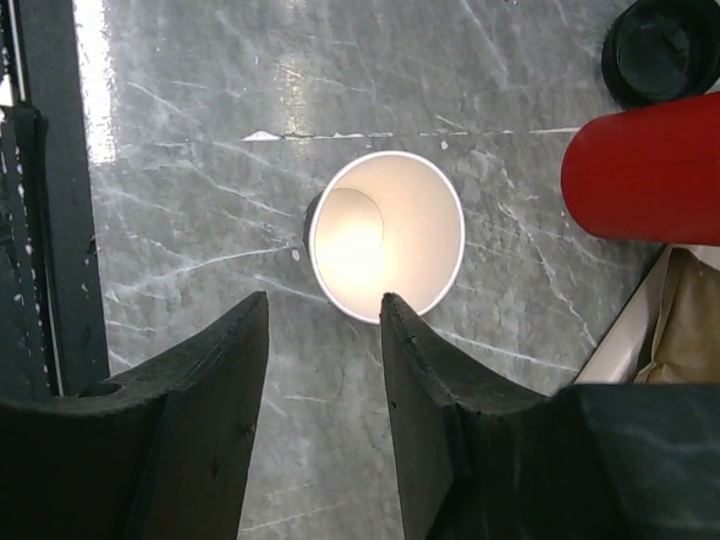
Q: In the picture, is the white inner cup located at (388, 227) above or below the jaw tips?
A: above
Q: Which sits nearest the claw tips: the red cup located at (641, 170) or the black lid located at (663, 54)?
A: the red cup
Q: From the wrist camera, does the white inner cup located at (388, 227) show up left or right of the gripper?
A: right
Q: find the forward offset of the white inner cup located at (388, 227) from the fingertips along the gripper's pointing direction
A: 155 millimeters
